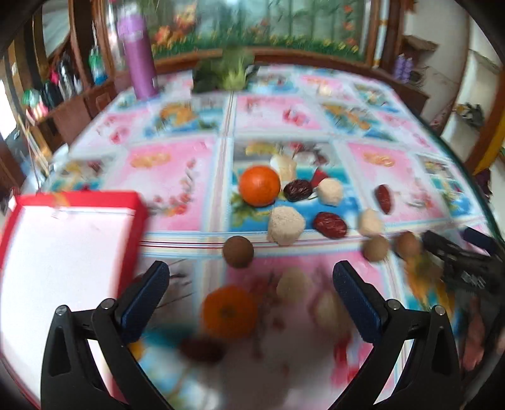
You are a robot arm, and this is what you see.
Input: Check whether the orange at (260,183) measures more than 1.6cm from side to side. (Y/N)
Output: Y
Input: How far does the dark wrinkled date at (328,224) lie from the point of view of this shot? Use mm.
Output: Depth: 139mm.
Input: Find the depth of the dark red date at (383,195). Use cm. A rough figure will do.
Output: About 16cm.
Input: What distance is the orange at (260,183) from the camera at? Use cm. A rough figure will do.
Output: Approximately 14cm.
